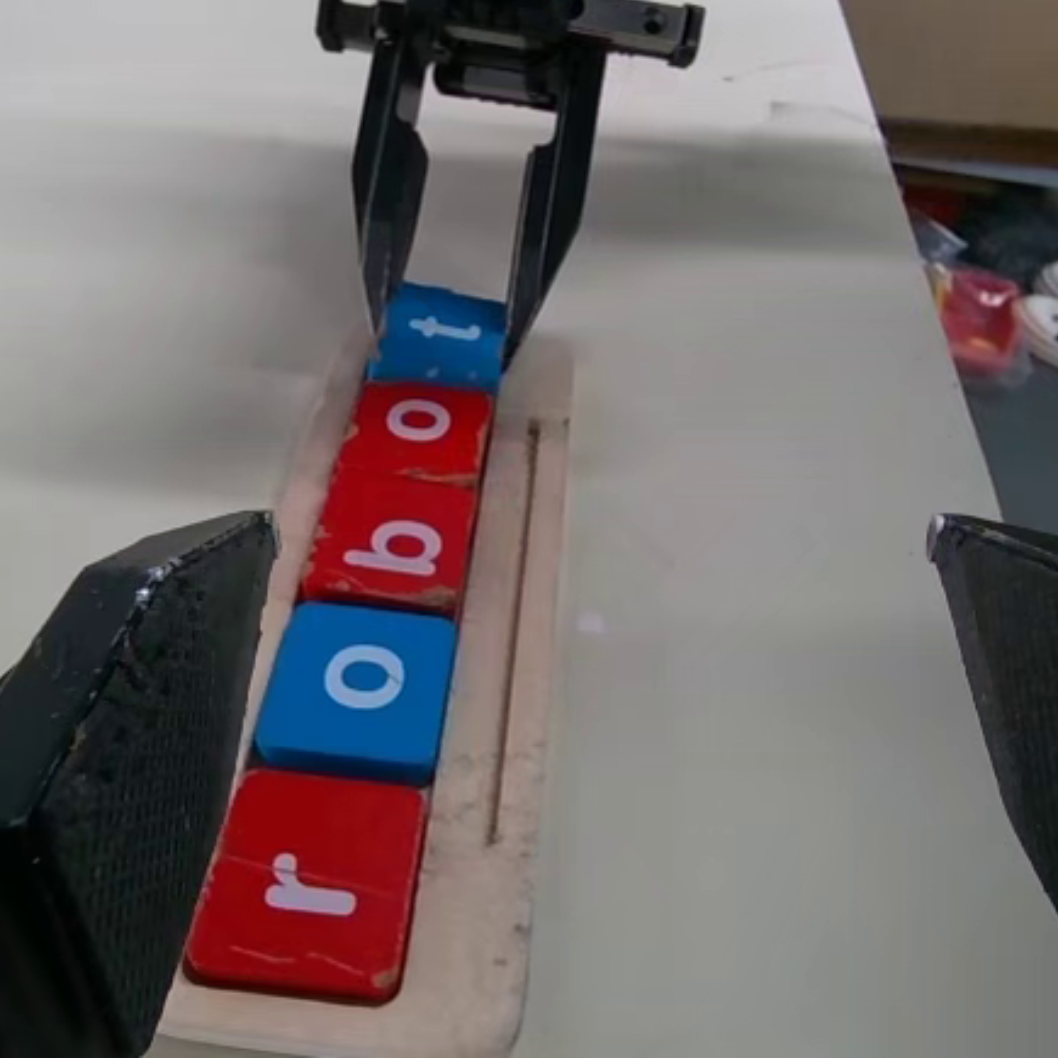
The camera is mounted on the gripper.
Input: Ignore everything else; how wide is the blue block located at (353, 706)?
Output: 3 centimetres
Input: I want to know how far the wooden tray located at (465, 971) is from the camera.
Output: 15 centimetres
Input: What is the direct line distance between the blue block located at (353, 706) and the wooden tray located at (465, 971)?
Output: 5 centimetres
